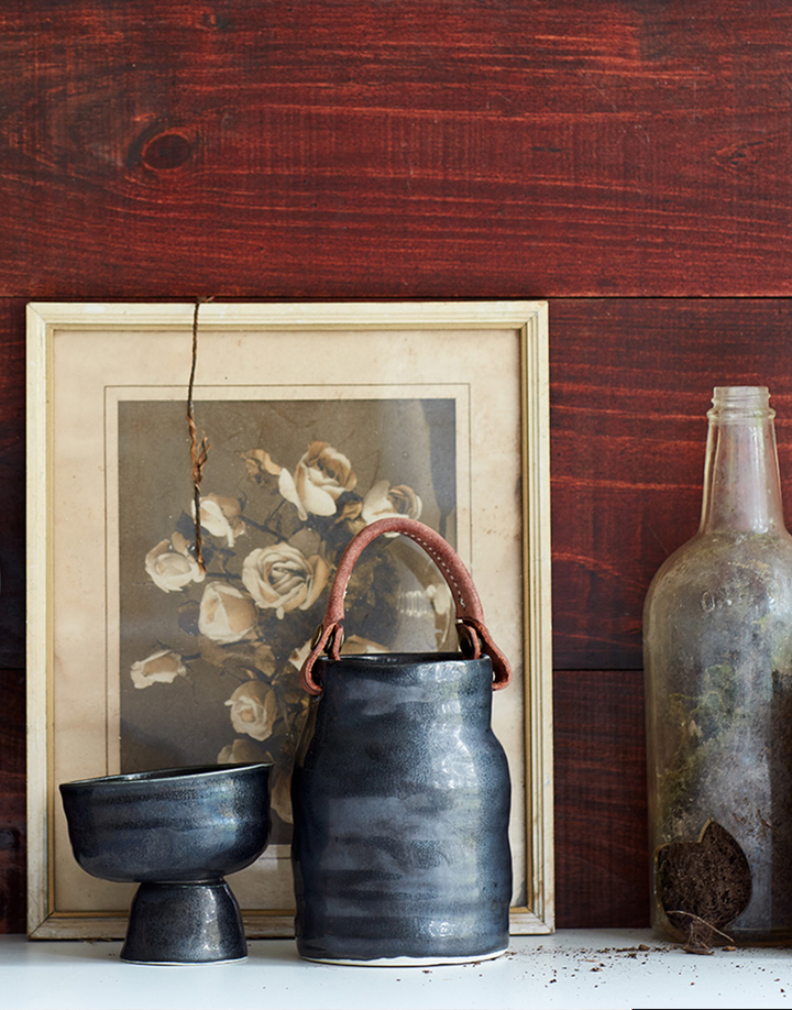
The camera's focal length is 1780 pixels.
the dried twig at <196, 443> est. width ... 0.8 centimeters.
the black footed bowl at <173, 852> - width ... 9.8 centimeters.
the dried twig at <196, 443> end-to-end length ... 14.7 centimeters.
